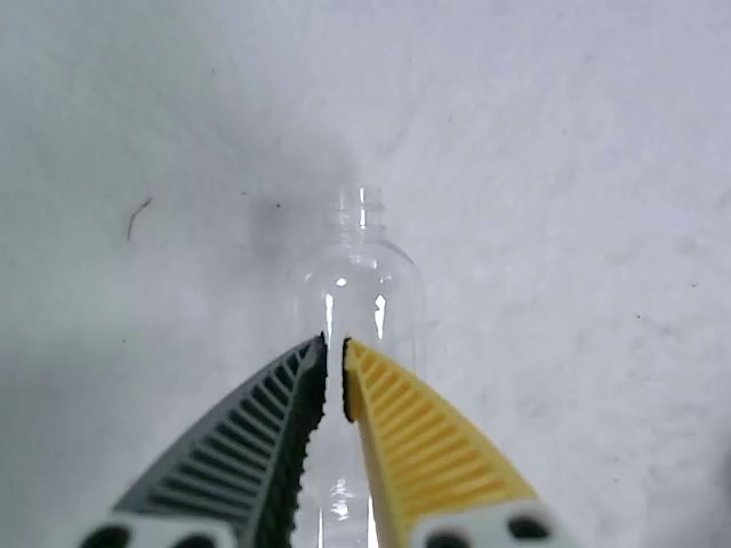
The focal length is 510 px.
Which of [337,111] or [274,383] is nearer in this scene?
[274,383]

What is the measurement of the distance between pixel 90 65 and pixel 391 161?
11.1 centimetres

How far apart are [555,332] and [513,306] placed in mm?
18

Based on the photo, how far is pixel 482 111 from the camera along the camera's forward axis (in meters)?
0.194

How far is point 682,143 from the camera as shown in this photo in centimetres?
19.9

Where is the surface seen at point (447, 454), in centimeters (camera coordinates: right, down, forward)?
(1.5, 3.3, 9.4)

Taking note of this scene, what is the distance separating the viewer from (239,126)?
185 mm

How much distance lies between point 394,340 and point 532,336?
0.168 feet

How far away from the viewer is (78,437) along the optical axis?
0.173m

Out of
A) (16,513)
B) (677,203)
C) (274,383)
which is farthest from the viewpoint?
(677,203)

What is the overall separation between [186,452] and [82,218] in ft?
0.395

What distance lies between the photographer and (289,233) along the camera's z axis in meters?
0.184

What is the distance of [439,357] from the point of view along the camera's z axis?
0.185 m

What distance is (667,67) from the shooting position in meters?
0.201

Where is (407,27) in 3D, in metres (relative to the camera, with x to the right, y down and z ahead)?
(0.015, -0.093, 0.193)

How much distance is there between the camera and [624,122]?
0.650 ft

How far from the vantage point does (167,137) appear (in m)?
0.183

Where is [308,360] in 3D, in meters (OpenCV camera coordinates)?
(-0.014, 0.020, 0.125)

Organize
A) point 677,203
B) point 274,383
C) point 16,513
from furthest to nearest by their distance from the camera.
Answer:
1. point 677,203
2. point 16,513
3. point 274,383

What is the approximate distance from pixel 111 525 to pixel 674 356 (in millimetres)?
193

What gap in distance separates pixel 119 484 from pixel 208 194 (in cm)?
10.2

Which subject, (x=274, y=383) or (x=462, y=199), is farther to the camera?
(x=462, y=199)

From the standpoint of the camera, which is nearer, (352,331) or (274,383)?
(274,383)
